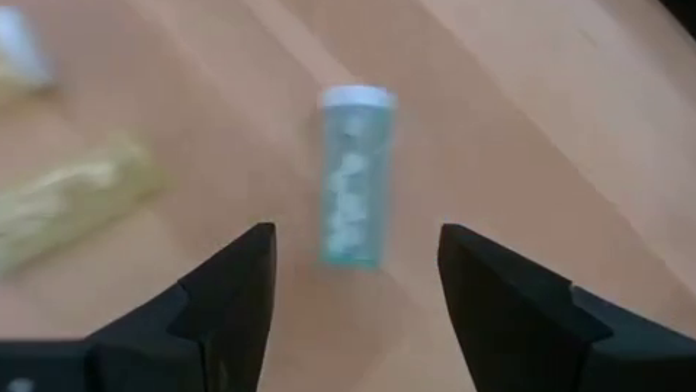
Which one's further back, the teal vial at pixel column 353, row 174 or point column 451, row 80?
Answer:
Point column 451, row 80, it's more distant.
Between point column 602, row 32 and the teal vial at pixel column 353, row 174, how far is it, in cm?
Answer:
Close to 15.0 cm.
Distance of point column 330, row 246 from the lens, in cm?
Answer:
Roughly 17.1 cm from the viewpoint.
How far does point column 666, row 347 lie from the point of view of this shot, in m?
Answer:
Somewhere near 0.059 m.
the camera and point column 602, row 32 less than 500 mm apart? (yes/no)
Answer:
Yes.
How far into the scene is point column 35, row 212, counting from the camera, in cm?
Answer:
Maybe 13.8 cm.
